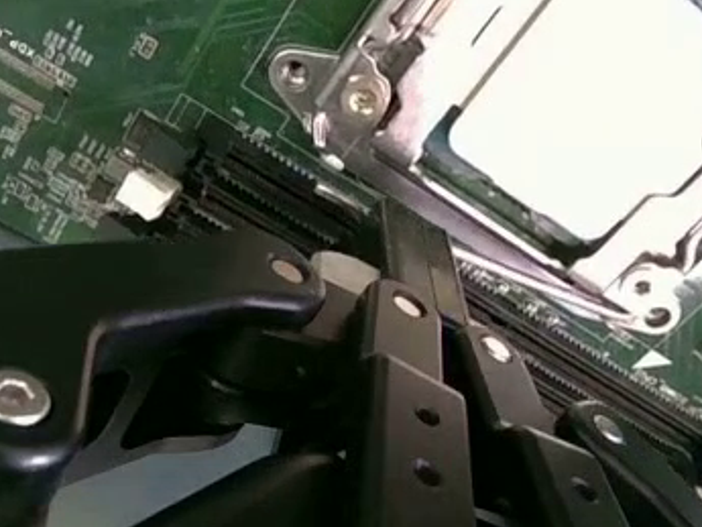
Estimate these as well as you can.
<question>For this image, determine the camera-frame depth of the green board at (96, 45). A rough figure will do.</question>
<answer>6 inches</answer>
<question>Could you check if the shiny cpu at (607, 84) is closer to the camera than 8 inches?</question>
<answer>yes</answer>
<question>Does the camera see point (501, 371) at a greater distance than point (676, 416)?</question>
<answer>no</answer>
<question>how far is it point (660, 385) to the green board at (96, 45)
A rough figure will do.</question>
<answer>6 inches</answer>
